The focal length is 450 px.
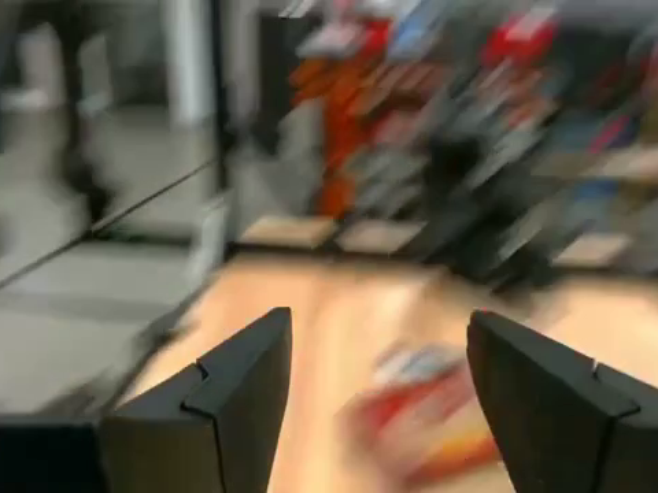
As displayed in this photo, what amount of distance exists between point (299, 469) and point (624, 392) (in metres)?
0.357

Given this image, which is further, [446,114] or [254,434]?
[446,114]

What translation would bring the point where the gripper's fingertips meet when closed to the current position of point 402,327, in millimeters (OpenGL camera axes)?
(83, -86, -463)

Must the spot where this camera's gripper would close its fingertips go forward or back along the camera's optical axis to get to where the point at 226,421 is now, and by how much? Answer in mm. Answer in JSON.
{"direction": "back", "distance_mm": 47}

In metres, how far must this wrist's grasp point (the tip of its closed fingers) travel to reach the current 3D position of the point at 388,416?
0.339

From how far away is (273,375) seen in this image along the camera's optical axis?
85 mm

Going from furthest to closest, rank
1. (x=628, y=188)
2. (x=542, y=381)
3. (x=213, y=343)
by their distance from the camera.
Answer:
(x=628, y=188), (x=213, y=343), (x=542, y=381)

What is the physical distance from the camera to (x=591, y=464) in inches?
2.42

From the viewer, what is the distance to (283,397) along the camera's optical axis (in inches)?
3.69

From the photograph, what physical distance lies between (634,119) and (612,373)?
117.40 inches

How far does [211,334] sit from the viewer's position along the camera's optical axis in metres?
0.548

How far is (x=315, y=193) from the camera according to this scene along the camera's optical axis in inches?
111.51

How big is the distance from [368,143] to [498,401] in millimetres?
2486

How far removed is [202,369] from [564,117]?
7.573 feet

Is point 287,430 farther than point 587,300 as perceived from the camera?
No

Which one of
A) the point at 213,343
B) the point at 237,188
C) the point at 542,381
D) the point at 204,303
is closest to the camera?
the point at 542,381

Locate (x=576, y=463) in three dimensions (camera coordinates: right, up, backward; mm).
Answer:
(37, -32, -65)

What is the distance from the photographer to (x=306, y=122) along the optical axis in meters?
2.701

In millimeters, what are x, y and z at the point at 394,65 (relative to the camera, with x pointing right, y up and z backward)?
(331, 920, -2245)

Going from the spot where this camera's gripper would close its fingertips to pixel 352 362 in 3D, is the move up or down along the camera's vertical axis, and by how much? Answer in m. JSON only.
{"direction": "down", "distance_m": 0.113}

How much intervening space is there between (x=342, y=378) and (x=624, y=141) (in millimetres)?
2512

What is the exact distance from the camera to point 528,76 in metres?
2.020

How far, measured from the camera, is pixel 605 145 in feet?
7.073

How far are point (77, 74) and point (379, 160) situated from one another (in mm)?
1911

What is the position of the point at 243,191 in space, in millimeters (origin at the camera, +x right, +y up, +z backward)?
(-142, 92, -740)

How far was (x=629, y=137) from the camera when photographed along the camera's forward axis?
2.396 metres
